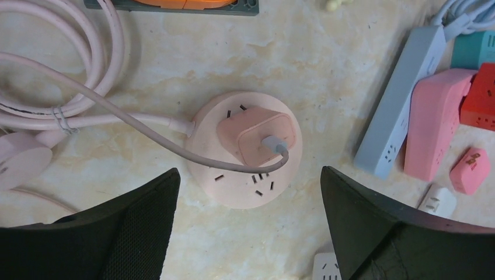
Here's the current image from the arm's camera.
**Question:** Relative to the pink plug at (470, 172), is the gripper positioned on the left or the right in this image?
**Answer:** left

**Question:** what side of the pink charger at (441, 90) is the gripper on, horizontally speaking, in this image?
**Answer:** left

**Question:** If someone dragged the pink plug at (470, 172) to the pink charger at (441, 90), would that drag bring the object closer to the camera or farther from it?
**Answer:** closer

